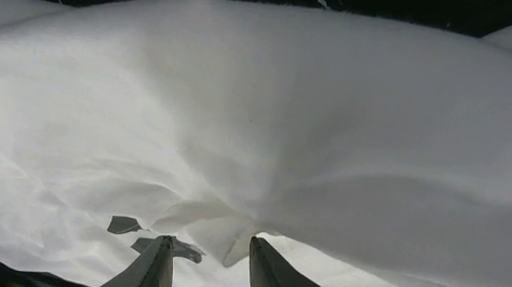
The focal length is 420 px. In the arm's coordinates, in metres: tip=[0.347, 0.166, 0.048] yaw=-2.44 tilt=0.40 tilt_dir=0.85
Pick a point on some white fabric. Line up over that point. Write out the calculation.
White fabric: pixel (389, 146)
Where the gripper would land: (225, 211)
Offset right in the picture ≈ 0.043 m
Offset up in the picture ≈ 0.051 m
Picture right, in the arm's axes = (cos(yaw), sin(yaw)) = (cos(-2.44), sin(-2.44)) = (-0.764, -0.645)
Picture up, in the arm's axes = (-sin(yaw), cos(yaw)) = (0.645, -0.764)
Move = offset right × picture right + offset up × picture up = 0.043 × (-0.764, -0.645) + 0.051 × (0.645, -0.764) = (0.000, -0.067) m
Target = tip + move = (0.347, 0.166) + (0.000, -0.067) = (0.347, 0.099) m
Length of the move = √(0.000² + (-0.067)²) = 0.067 m
Lined up already (within 0.02 m)? 0.067 ≥ 0.02, so no
